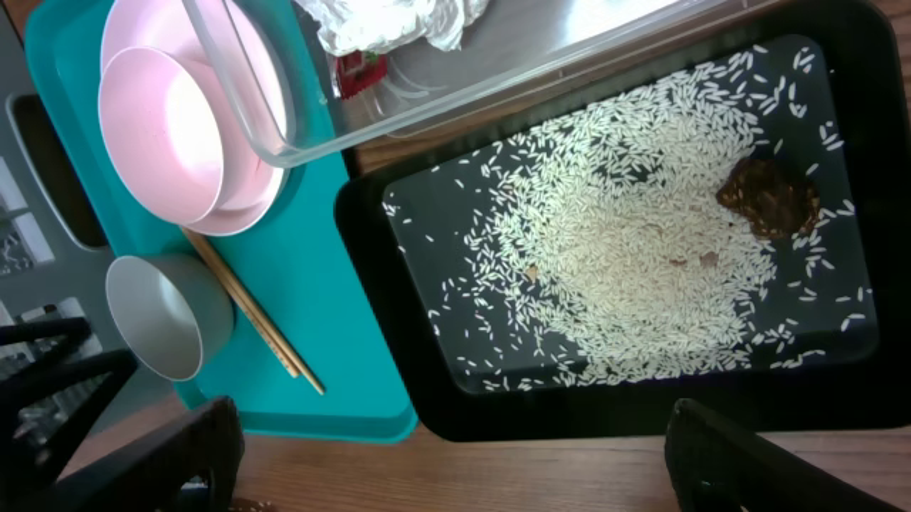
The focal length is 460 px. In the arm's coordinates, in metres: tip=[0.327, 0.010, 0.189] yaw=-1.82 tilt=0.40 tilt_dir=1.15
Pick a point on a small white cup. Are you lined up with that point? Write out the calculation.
Small white cup: pixel (168, 303)
Going straight down, the gripper lands at: (586, 205)
Offset right in the image ≈ -0.376 m
Offset up in the image ≈ -0.137 m
Image right, in the arm's axes = (cos(yaw), sin(yaw)) = (cos(-1.82), sin(-1.82)) = (-0.247, -0.969)
Image up, in the arm's axes = (-sin(yaw), cos(yaw)) = (0.969, -0.247)
Move = offset right × image right + offset up × image up = -0.376 × (-0.247, -0.969) + (-0.137) × (0.969, -0.247) = (-0.040, 0.398) m
Goal = tip + move = (0.327, 0.010) + (-0.040, 0.398) = (0.287, 0.408) m
Distance to move = √((-0.040)² + 0.398²) = 0.400 m
Lined up (within 0.02 m)? 0.400 ≥ 0.02, so no
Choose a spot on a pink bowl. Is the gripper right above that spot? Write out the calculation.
Pink bowl: pixel (185, 158)
Going straight down, the gripper lands at: (586, 205)
Offset right in the image ≈ -0.316 m
Offset up in the image ≈ 0.005 m
Image right, in the arm's axes = (cos(yaw), sin(yaw)) = (cos(-1.82), sin(-1.82)) = (-0.247, -0.969)
Image up, in the arm's axes = (-sin(yaw), cos(yaw)) = (0.969, -0.247)
Move = offset right × image right + offset up × image up = -0.316 × (-0.247, -0.969) + 0.005 × (0.969, -0.247) = (0.083, 0.305) m
Goal = tip + move = (0.327, 0.010) + (0.083, 0.305) = (0.410, 0.315) m
Distance to move = √(0.083² + 0.305²) = 0.316 m
Lined up (within 0.02 m)? 0.316 ≥ 0.02, so no
